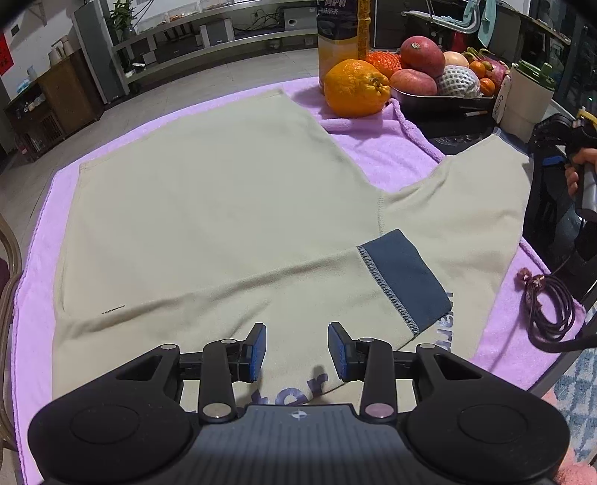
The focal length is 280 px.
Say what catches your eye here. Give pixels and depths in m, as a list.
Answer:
- beige sweatshirt (209, 209): 0.299 m
- purple towel (384, 149): 0.339 m

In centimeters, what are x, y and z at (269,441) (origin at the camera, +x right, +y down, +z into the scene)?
(-0.7, 3.7, 5.0)

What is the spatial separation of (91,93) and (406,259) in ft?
7.861

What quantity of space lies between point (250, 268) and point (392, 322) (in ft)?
0.433

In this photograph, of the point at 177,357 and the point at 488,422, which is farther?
the point at 177,357

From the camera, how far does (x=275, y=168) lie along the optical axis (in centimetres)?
32.8

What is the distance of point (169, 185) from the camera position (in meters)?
0.331

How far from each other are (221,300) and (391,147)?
0.955 ft

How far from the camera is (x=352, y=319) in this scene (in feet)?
0.710

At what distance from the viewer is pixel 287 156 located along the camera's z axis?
33.9 centimetres

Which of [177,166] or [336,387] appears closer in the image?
[336,387]

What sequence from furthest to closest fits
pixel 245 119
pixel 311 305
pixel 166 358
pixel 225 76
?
pixel 225 76, pixel 245 119, pixel 311 305, pixel 166 358

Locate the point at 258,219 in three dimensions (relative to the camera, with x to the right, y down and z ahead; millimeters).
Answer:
(-43, -46, 283)

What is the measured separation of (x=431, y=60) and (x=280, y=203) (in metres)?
0.391

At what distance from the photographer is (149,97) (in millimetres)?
1488

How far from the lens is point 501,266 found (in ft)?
0.776

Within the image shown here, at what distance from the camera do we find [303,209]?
28.6 centimetres

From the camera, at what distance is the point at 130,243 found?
28.1cm
